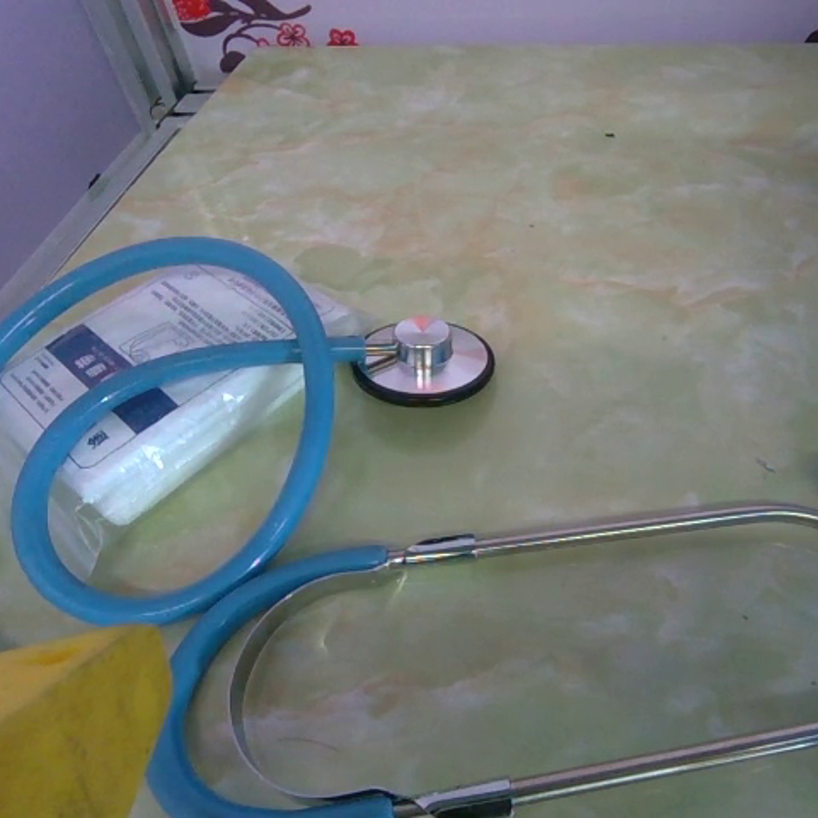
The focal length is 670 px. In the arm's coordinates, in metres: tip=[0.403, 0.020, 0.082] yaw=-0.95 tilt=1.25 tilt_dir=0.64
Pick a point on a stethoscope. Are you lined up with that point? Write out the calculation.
Stethoscope: pixel (420, 362)
Going straight down, the gripper lands at: (513, 755)
Gap right in the picture ≈ -0.028 m
Gap up in the picture ≈ 0.107 m
Picture right, in the arm's axes = (cos(yaw), sin(yaw)) = (cos(-0.95), sin(-0.95)) = (0.582, -0.813)
Picture up, in the arm's axes = (-sin(yaw), cos(yaw)) = (0.813, 0.582)
Move = gap right × picture right + gap up × picture up = -0.028 × (0.582, -0.813) + 0.107 × (0.813, 0.582) = (0.071, 0.085) m
Target = tip + move = (0.403, 0.020) + (0.071, 0.085) = (0.474, 0.105) m
Length of the move = √(0.071² + 0.085²) = 0.111 m
Lined up (within 0.02 m)? 0.111 ≥ 0.02, so no
